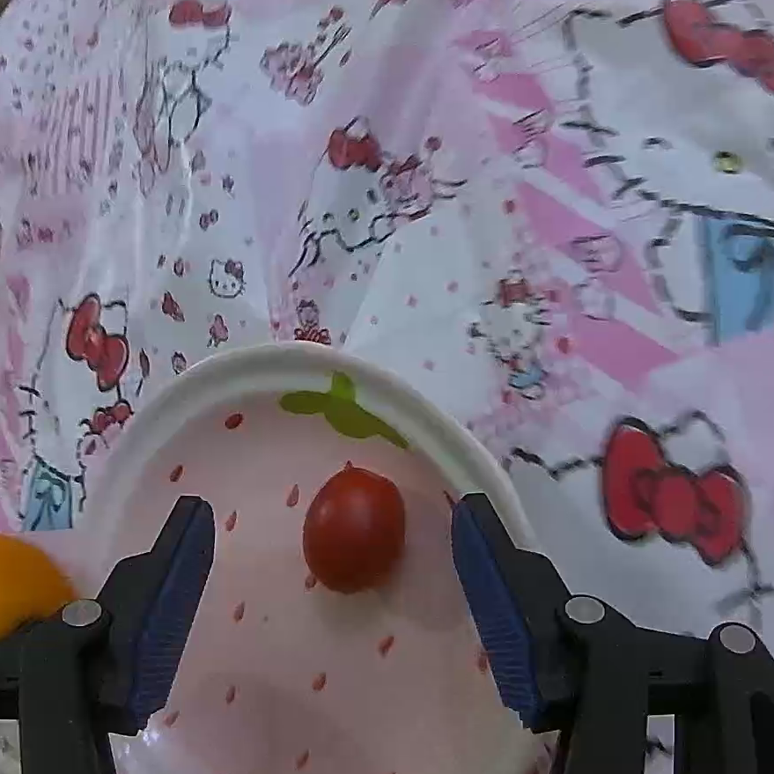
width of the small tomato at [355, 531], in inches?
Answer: 1.2
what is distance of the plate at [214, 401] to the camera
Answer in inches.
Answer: 8.0
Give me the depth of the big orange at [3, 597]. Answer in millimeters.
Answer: 147
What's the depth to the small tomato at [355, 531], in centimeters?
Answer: 15.5
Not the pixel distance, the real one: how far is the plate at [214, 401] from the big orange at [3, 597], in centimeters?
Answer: 10.8
